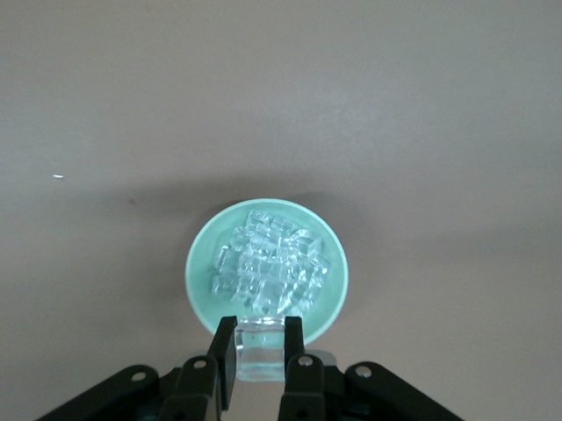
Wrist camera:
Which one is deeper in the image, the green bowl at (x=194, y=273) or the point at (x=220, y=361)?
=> The green bowl at (x=194, y=273).
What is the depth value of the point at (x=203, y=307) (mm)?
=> 294 mm.
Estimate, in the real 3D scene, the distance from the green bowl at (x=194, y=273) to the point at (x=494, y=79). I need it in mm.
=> 319 mm.
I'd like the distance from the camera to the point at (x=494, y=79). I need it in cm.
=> 30.5 cm.
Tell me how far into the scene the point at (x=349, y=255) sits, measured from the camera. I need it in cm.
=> 33.3 cm.
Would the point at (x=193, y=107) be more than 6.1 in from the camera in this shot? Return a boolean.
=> True
